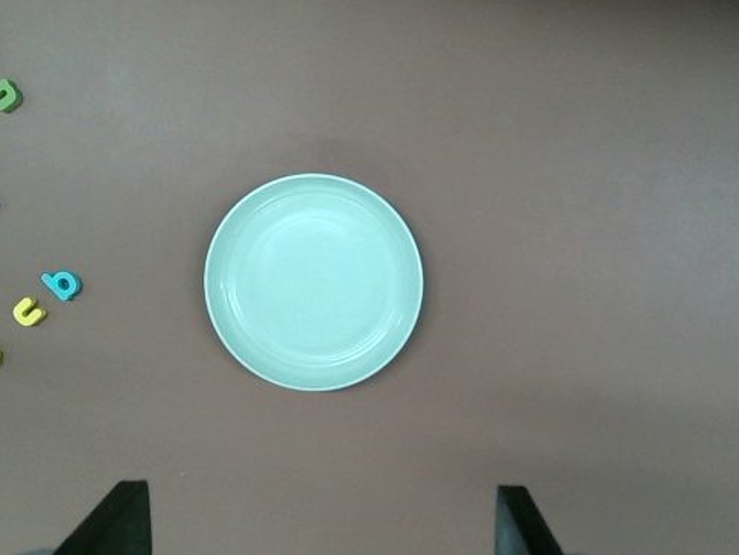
the point at (8, 467) depth (from camera): 0.584 m
the point at (309, 154) camera range: 0.548 m
the point at (330, 421) depth value: 0.571 m
the point at (75, 231) camera distance: 0.560 m
the point at (303, 228) observed depth: 0.548 m
3D dist the point at (309, 154) to the point at (75, 231): 0.237 m
